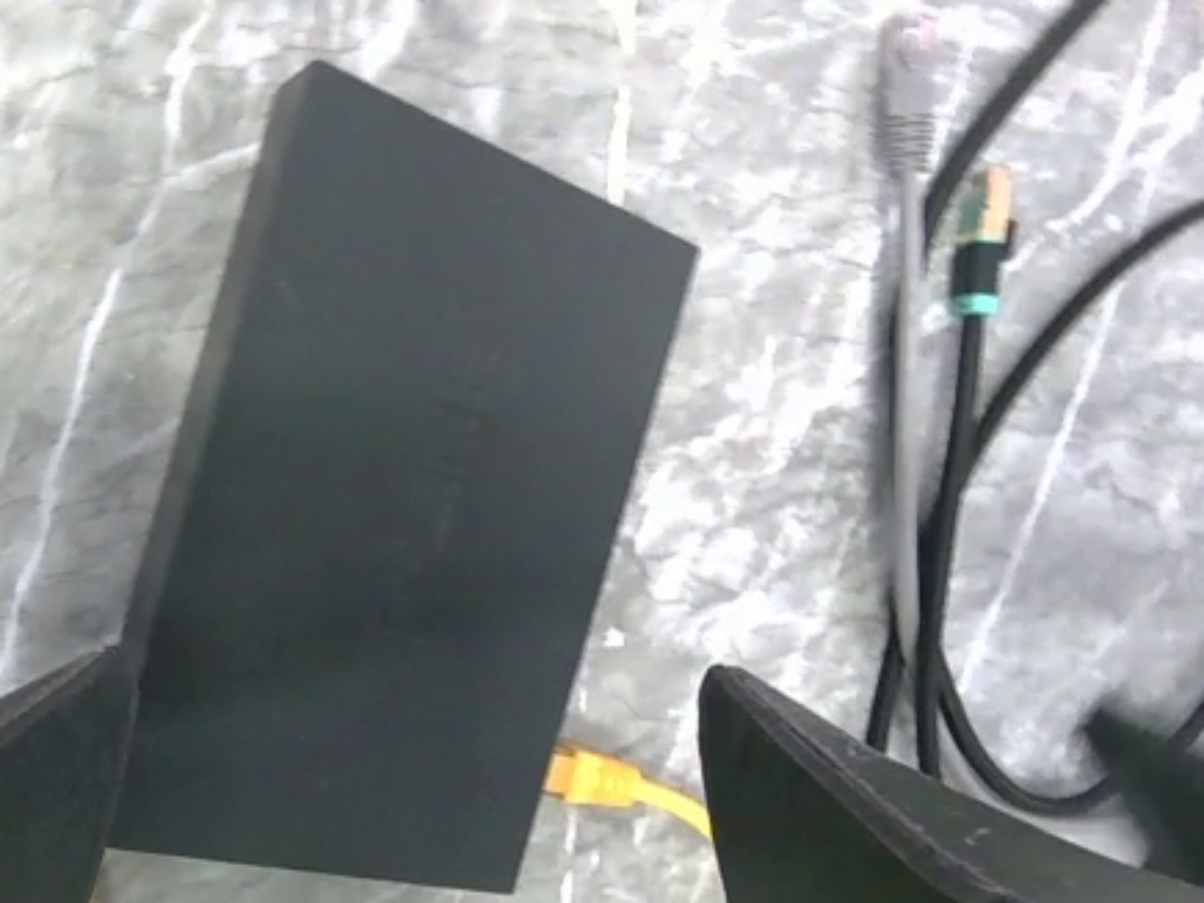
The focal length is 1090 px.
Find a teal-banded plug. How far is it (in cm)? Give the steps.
Pixel: (989, 230)
Opposite edges: (971, 315), (998, 168)
Apparent size = sqrt((998 - 971)**2 + (315 - 168)**2) = 149 px
Actual size ~ 4.3 cm
Distance = focal length * actual size / apparent size = 1090 * 4.3 / 149 = 31.5 cm
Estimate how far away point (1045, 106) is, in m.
0.332
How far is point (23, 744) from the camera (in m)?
0.113
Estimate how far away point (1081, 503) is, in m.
0.367
